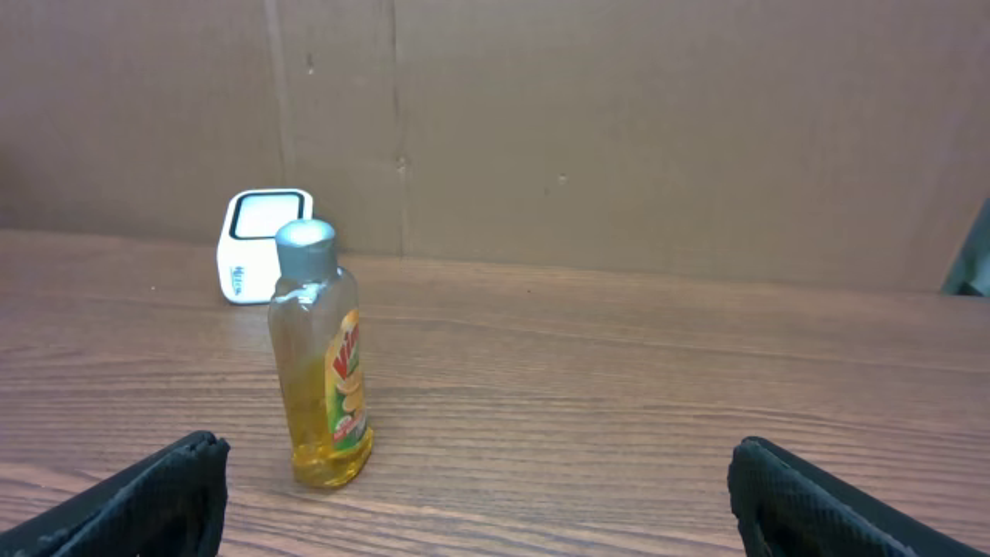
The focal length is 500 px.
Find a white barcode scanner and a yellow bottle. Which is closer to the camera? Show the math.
White barcode scanner: pixel (263, 209), depth ≈ 54.7 cm
Yellow bottle: pixel (314, 300), depth ≈ 27.1 cm
Comparison: 27.1 < 54.7
Closer to the camera: yellow bottle
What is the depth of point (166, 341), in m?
0.454
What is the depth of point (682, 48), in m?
0.514
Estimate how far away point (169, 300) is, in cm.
52.4
